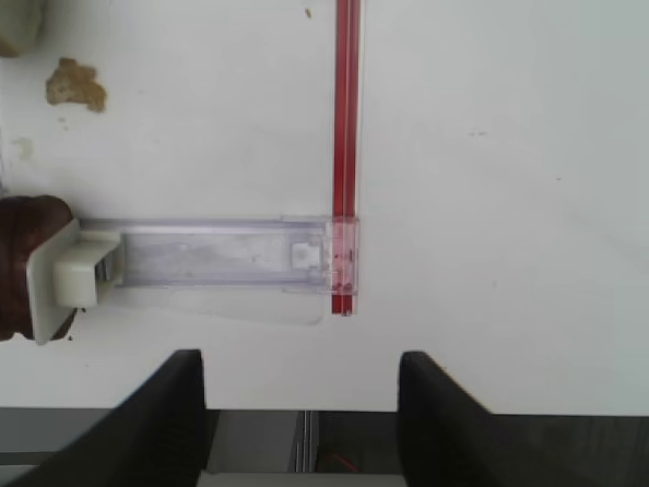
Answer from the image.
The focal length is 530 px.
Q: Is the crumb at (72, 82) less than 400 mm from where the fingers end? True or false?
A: true
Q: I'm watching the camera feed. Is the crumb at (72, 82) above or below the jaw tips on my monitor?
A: above
